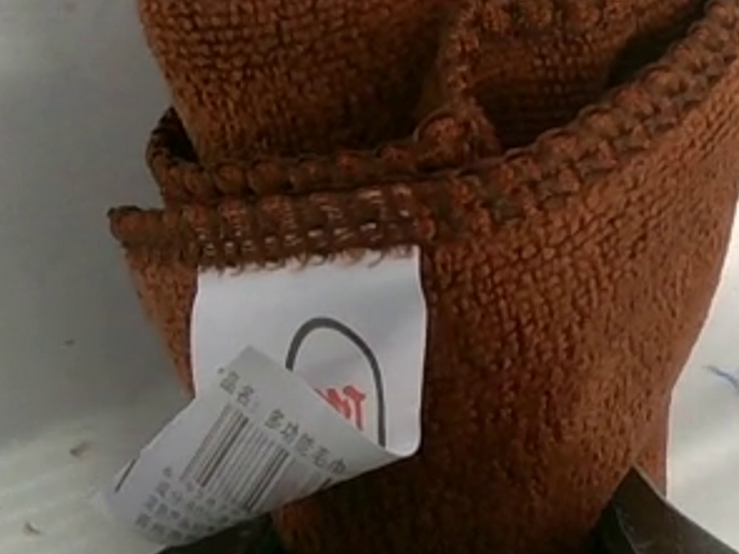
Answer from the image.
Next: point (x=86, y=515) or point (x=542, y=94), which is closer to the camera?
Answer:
point (x=542, y=94)
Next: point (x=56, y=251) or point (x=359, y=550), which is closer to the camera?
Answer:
point (x=359, y=550)
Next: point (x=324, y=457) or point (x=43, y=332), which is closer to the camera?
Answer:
point (x=324, y=457)
